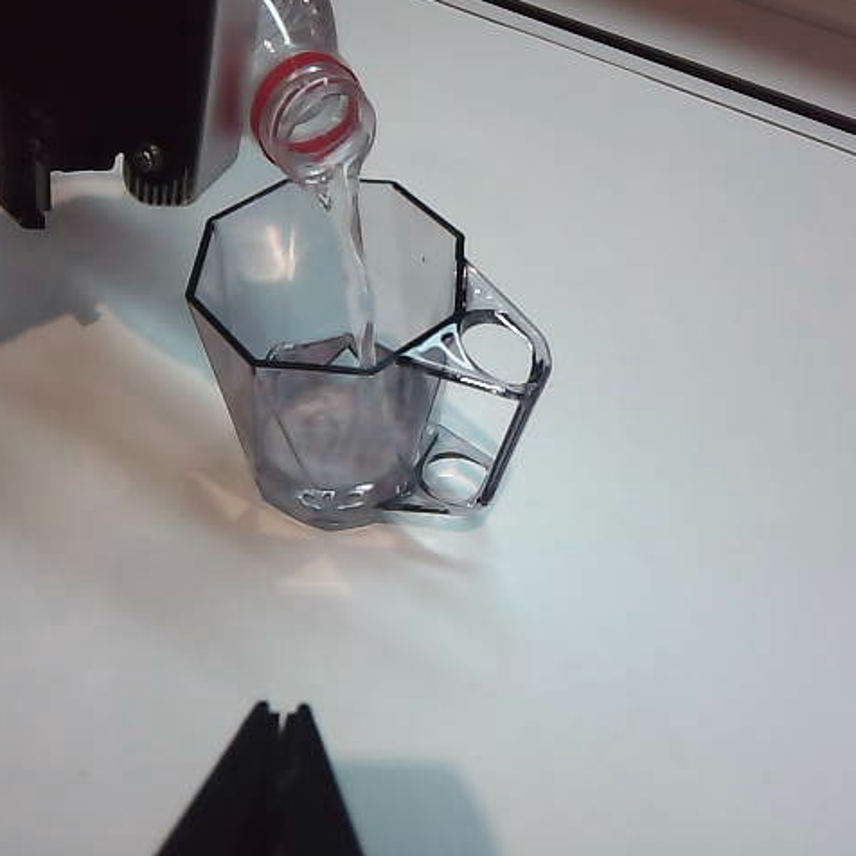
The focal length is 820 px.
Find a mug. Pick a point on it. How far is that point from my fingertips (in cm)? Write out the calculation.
Where the fingertips would meet: at (286, 740), depth ≈ 9.6 cm
Mug: at (346, 441), depth ≈ 24.7 cm
Ahead = object depth − fingertip depth = 24.7 − 9.6 = 15.1 cm
Right of the fingertips ≈ 0.4 cm
Down from the fingertips ≈ -3.1 cm
Distance = √(ahead² + right² + down²) = √(15.1² + 0.4² + (-3.1)²) = 15.4 cm
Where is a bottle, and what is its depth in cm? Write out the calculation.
Pixel: (310, 110)
Edges: (250, 90), (362, 90)
Size in the image = 362 − 250 = 112 px
Physical size ≈ 2.8 cm
Distance from the camera = focal length × physical size ÷ size in the image = 820 × 2.8 ÷ 112 = 20.5 cm
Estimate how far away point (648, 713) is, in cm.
25.9
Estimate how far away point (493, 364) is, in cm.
33.9
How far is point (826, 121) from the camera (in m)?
0.434
